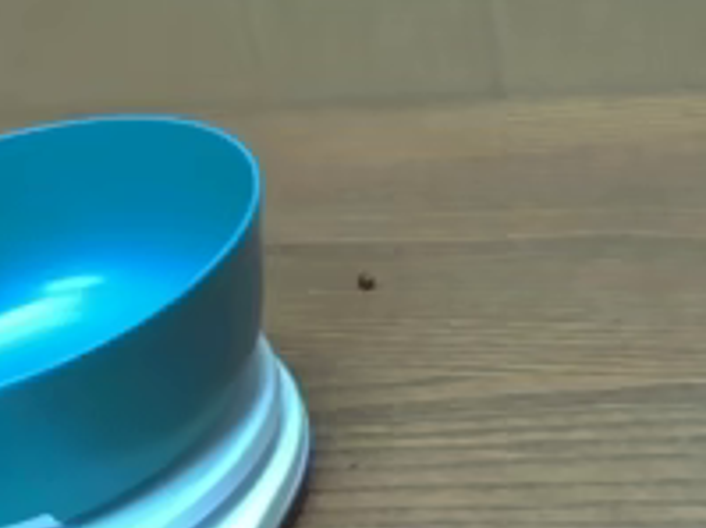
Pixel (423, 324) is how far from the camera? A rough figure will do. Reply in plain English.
From the lens, pixel (423, 324) is about 18 inches away.
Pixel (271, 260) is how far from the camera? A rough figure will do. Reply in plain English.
From the lens, pixel (271, 260) is about 21 inches away.
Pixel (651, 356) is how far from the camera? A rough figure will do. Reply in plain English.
From the lens, pixel (651, 356) is about 16 inches away.
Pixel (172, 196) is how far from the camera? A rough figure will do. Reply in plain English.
From the lens, pixel (172, 196) is about 16 inches away.
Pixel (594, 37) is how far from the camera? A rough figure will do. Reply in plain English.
From the lens, pixel (594, 37) is about 24 inches away.
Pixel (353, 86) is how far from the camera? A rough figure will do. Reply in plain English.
From the lens, pixel (353, 86) is about 26 inches away.
